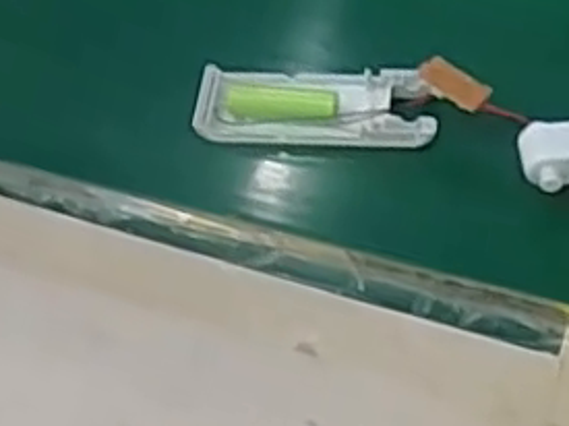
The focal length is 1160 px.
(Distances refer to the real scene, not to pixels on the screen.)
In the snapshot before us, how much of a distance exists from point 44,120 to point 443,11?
0.405 m

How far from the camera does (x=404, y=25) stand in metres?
1.112

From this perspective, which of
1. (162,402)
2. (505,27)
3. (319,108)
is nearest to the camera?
(162,402)

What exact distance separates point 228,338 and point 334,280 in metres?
0.046

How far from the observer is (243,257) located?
45.8 centimetres

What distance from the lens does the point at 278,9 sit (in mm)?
1116

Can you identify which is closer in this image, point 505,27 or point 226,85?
point 226,85

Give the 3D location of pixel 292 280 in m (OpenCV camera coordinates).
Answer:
(0.003, 0.025, 0.445)

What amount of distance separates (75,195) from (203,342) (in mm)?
99

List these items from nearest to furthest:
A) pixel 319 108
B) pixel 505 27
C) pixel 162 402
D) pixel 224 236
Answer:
pixel 162 402 < pixel 224 236 < pixel 319 108 < pixel 505 27

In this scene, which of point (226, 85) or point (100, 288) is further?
point (226, 85)

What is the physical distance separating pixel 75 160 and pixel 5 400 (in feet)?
2.486

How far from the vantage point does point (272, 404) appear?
0.414 metres

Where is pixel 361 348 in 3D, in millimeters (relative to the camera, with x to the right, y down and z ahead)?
(28, 49, 426)

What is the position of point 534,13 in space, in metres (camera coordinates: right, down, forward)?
(0.227, -0.180, 1.035)

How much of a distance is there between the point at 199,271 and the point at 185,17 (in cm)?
70.3

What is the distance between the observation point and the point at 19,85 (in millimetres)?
1149

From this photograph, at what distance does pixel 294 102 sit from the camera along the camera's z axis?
0.509 metres

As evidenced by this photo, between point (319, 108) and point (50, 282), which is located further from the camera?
point (319, 108)

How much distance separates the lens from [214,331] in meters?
0.432

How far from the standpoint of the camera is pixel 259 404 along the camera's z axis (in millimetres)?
415

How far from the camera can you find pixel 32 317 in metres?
0.442

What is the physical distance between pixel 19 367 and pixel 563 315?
0.654ft
